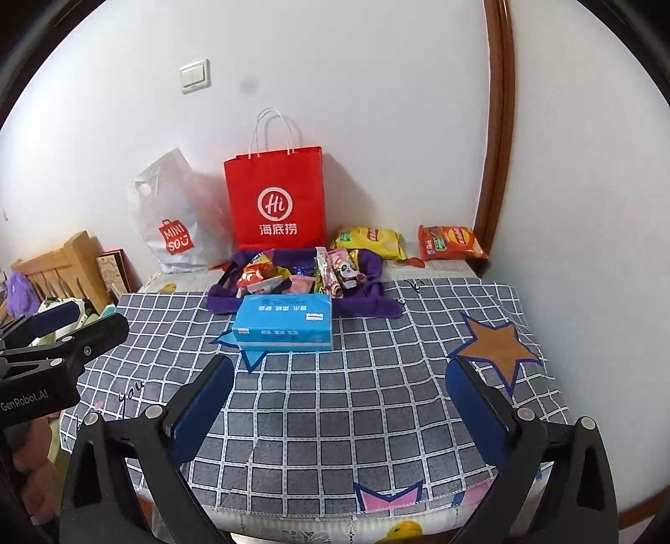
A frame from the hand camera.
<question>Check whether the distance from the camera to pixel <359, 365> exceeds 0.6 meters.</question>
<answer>No</answer>
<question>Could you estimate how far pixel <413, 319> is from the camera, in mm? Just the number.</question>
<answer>460</answer>
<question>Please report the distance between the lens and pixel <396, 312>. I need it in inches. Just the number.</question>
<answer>18.5</answer>
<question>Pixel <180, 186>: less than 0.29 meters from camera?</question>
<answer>No</answer>
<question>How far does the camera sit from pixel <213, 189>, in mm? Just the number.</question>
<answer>632</answer>
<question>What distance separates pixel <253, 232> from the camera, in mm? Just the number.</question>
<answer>613</answer>
